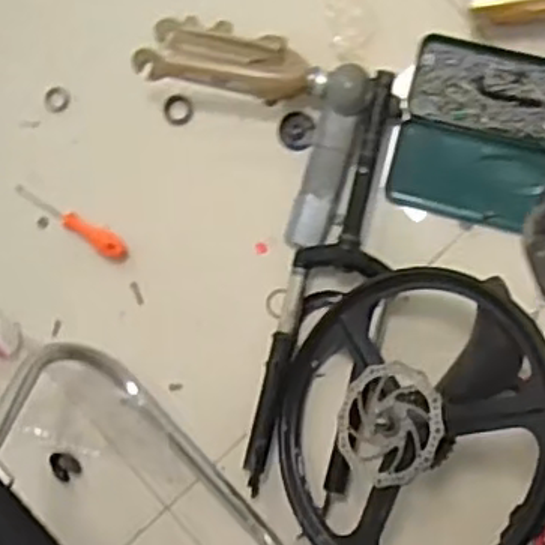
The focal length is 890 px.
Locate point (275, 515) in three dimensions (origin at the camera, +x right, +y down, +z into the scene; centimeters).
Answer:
(0.4, 34.1, 122.4)

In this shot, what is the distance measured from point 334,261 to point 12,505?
552 millimetres

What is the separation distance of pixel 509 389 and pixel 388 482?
8.01 inches

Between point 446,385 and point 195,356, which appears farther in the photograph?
point 195,356

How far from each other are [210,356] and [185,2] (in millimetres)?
539

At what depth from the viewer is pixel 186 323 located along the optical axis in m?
1.31

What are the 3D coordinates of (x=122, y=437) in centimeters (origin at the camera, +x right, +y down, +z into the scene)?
(-22.0, 24.5, 131.7)

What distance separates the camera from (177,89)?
1339mm

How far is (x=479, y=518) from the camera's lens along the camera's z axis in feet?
3.85

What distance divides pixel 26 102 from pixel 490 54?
68.9 centimetres

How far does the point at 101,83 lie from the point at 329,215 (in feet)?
1.34

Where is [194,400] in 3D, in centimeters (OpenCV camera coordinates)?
(-11.2, 18.6, 128.8)

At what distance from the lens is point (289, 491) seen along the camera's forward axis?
3.994ft

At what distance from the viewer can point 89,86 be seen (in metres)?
1.38

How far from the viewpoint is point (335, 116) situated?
1.26m

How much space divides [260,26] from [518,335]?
62.9 cm

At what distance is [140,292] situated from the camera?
1.33 meters

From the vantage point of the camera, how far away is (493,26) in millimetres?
1229

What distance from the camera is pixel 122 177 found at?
1.35 m

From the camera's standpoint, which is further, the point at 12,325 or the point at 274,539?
the point at 12,325
